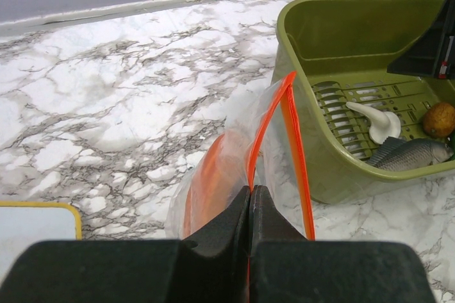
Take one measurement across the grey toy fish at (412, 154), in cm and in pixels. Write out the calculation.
True size ≈ 13.0 cm
Edge pixels: (374, 153), (451, 156)
Size in the image = sqrt((451 - 374)^2 + (156 - 153)^2) = 77 px
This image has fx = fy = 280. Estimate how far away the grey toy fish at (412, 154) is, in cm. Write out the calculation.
Distance from the camera = focal length * true size / size in the image = 280 * 13.0 / 77 = 47.3 cm
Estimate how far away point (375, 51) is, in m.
0.517
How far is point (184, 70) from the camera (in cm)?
49.4
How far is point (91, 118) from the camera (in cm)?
41.7
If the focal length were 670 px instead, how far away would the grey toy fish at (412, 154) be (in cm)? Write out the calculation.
Distance from the camera = focal length * true size / size in the image = 670 * 13.0 / 77 = 113.1 cm
